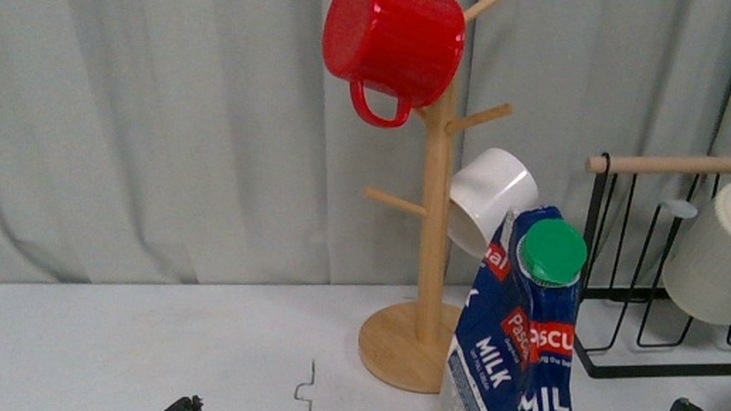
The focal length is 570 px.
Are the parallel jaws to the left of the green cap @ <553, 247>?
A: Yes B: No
A: Yes
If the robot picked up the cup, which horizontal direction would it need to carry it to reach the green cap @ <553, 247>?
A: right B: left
A: right
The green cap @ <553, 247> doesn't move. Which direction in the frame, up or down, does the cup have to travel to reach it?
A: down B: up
A: down
